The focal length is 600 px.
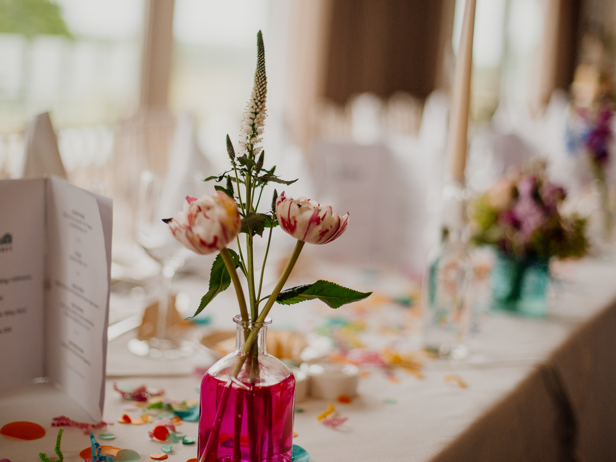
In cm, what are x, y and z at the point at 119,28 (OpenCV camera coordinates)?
(-119, -128, 382)

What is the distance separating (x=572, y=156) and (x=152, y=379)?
5.58 feet

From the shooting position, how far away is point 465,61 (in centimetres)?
108

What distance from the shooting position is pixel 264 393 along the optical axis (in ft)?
1.93

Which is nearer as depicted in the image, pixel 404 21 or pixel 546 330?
pixel 546 330

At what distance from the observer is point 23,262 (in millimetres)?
779

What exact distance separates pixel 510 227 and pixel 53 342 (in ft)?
3.07

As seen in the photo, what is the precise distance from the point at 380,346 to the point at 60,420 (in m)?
0.56

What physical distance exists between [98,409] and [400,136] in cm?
345

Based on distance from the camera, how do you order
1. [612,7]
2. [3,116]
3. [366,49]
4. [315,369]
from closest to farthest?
[315,369] < [3,116] < [366,49] < [612,7]

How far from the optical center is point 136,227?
3.17 ft

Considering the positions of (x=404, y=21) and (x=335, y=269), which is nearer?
(x=335, y=269)

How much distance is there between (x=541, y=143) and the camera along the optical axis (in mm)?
2867

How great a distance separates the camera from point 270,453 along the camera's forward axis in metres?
0.60

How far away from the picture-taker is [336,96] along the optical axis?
5237 millimetres

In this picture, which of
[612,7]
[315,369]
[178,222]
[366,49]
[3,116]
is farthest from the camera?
[612,7]

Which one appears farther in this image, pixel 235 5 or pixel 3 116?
pixel 235 5

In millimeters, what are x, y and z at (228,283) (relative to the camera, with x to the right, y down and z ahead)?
(-81, 53, 614)

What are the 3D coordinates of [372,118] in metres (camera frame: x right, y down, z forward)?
(0.39, -0.68, 3.68)

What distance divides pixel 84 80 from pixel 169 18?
71 centimetres

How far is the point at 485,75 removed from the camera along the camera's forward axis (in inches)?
284

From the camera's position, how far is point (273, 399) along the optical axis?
596 millimetres

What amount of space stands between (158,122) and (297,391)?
6.17 ft
